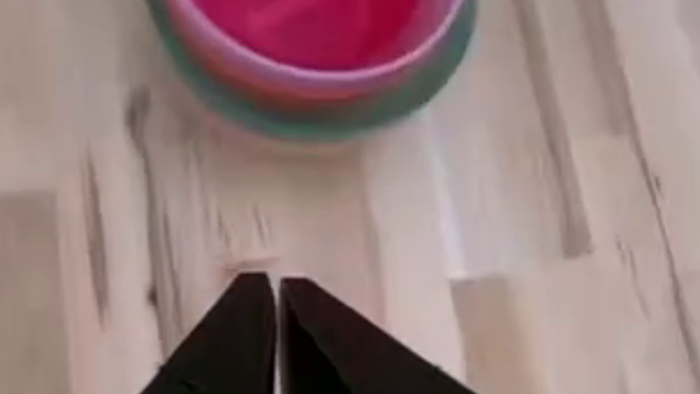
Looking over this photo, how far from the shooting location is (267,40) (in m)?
0.404

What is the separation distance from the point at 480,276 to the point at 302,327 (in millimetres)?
374

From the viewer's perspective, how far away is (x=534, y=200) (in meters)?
0.469

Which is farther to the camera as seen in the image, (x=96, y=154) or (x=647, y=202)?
(x=647, y=202)

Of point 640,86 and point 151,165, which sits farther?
point 640,86

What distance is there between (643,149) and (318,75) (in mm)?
243

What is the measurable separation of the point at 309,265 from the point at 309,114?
0.368 feet

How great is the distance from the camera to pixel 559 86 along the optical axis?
0.487m

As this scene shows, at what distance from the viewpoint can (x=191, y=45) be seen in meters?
0.339

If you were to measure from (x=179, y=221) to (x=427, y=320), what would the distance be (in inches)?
5.96

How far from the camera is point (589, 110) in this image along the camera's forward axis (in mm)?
487

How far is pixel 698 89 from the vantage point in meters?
0.502

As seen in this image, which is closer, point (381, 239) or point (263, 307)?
point (263, 307)

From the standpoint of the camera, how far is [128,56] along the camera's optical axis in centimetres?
44.1

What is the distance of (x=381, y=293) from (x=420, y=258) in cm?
3.1

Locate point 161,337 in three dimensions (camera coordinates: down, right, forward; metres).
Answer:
(0.079, -0.106, 0.411)

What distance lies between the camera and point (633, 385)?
17.95 inches

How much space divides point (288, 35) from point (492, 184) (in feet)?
0.495

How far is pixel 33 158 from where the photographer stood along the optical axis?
16.41 inches

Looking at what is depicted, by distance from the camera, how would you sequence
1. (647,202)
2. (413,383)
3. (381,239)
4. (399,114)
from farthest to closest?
(647,202)
(381,239)
(399,114)
(413,383)

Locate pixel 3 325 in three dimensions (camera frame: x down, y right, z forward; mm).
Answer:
(73, -193, 395)

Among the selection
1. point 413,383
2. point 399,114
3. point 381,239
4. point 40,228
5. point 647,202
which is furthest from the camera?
point 647,202

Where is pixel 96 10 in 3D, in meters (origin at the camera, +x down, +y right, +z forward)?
(-0.115, -0.156, 0.443)
